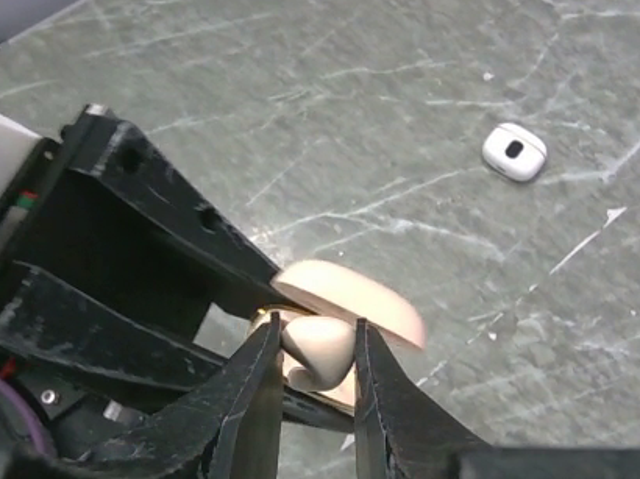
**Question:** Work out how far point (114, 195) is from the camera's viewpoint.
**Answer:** It's roughly 18.4 cm from the lens.

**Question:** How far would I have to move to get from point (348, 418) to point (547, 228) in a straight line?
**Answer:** My estimate is 37.8 cm.

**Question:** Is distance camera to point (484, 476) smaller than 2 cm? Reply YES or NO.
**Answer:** NO.

